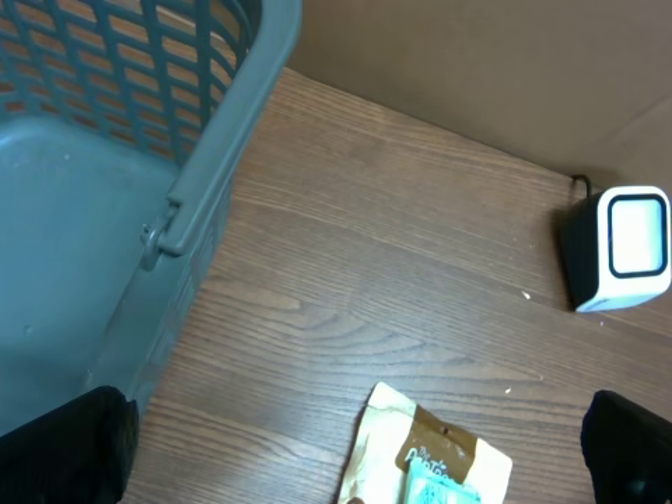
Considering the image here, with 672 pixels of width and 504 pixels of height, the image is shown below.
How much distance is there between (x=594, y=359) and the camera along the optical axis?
48.8 cm

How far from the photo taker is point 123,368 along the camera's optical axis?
0.518 feet

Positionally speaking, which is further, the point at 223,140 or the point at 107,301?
the point at 107,301

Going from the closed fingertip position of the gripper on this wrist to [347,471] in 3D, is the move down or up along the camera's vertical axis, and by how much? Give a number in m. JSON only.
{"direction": "down", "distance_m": 0.161}

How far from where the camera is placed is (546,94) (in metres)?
0.459

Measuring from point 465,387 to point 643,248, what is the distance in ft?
0.760

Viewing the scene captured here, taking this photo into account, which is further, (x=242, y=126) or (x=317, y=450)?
(x=317, y=450)

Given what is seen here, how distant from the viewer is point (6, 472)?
6.8 centimetres

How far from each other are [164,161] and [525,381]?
1.393ft

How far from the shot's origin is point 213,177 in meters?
0.172

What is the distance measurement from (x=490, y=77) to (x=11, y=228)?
0.479 meters

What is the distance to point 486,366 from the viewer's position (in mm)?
466

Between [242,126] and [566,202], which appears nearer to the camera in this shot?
[242,126]

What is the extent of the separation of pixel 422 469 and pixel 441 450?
3.0 cm

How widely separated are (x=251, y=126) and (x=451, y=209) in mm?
370

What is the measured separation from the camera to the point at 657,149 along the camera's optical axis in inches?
18.70

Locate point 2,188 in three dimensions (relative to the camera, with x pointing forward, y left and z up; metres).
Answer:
(0.416, 0.301, 0.058)

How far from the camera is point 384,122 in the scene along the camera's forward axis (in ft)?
1.757

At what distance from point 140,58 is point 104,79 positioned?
41 mm

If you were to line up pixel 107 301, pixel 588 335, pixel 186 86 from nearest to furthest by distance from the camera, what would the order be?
pixel 186 86 → pixel 107 301 → pixel 588 335

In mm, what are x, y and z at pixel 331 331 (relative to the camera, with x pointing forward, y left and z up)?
(451, 4, -78)

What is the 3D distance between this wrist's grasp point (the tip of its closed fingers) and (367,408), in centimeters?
35.2

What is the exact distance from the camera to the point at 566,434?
45.8cm

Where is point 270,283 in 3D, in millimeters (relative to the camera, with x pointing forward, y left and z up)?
(455, 64, -31)

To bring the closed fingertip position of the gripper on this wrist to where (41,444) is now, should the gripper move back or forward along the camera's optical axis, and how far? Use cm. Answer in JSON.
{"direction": "back", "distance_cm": 2.1}

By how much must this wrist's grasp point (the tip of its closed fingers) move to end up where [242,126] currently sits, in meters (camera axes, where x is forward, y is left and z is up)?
(0.085, 0.039, 0.083)

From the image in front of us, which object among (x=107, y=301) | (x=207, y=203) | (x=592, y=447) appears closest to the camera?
(x=592, y=447)
